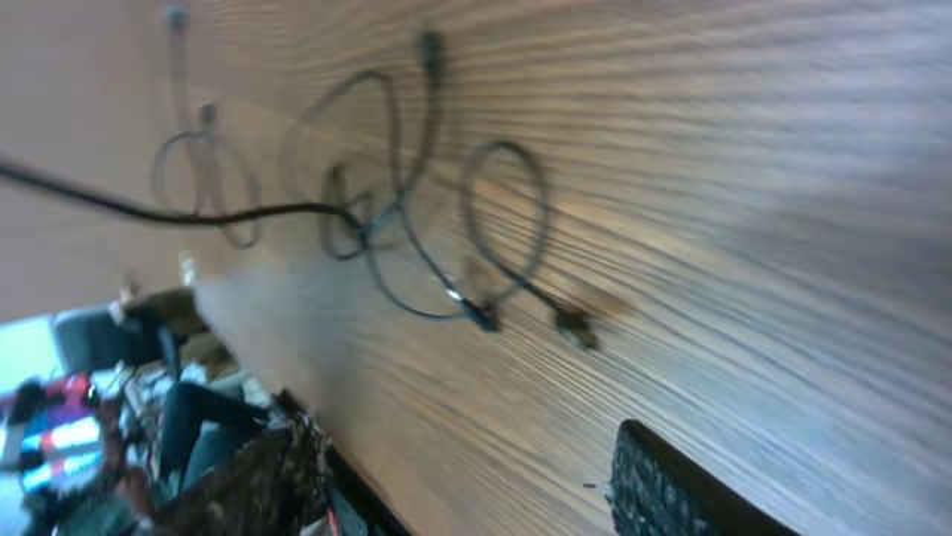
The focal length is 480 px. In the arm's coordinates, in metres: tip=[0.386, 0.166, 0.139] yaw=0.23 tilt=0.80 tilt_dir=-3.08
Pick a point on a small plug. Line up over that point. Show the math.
Small plug: at (573, 326)
Where the gripper would land: (735, 276)
Offset right in the image: about -0.075 m
Offset up in the image: about -0.047 m
Image right, in the arm's axes = (cos(yaw), sin(yaw)) = (cos(0.23), sin(0.23)) = (0.974, 0.228)
Image up, in the arm's axes = (-sin(yaw), cos(yaw)) = (-0.228, 0.974)
Move = offset right * image right + offset up * image up = -0.075 * (0.974, 0.228) + (-0.047) * (-0.228, 0.974) = (-0.062, -0.063) m
Target = tip + move = (0.386, 0.166) + (-0.062, -0.063) = (0.324, 0.103) m
Length of the move = sqrt((-0.062)^2 + (-0.063)^2) = 0.088 m
Lined up already (within 0.02 m)? 0.088 >= 0.02, so no
